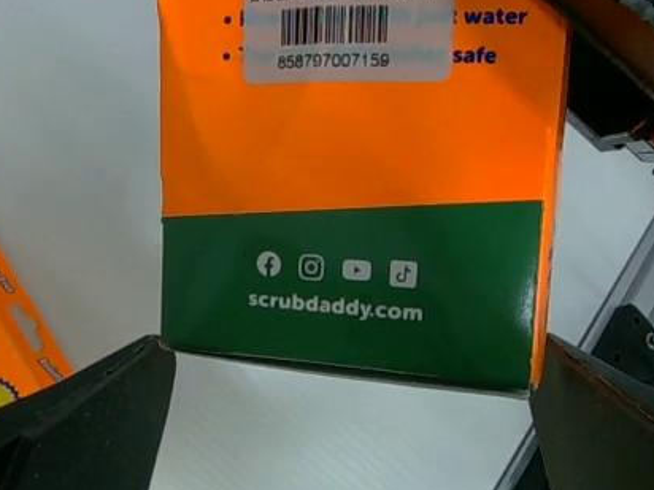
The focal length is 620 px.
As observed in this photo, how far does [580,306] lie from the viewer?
474mm

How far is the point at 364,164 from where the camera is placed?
0.327 feet

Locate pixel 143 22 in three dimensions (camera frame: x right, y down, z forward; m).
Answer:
(-0.109, -0.132, 0.375)

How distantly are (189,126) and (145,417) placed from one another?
0.064m

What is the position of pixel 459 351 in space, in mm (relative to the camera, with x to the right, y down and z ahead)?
(21, 17, 97)

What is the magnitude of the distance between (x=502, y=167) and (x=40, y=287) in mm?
284

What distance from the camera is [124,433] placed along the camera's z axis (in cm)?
12.0

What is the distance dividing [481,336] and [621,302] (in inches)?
17.76

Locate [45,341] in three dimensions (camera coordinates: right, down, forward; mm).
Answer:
(-141, 49, 312)

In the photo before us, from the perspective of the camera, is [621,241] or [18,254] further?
[621,241]

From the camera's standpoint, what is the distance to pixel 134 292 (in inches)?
13.23

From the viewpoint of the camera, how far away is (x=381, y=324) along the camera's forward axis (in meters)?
0.100

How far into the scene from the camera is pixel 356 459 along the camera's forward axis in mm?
367

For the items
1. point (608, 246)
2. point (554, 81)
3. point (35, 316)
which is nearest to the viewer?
point (554, 81)

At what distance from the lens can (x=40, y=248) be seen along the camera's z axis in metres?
0.322

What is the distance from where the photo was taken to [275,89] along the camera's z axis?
0.339 feet

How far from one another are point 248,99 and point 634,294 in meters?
0.481

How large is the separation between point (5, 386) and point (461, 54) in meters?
0.248

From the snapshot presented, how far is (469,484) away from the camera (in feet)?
1.298

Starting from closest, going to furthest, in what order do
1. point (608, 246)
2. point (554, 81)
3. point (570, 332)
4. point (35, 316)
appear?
point (554, 81), point (35, 316), point (570, 332), point (608, 246)

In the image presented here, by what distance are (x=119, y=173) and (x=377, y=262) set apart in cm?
28.0

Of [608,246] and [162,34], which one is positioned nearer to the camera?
[162,34]
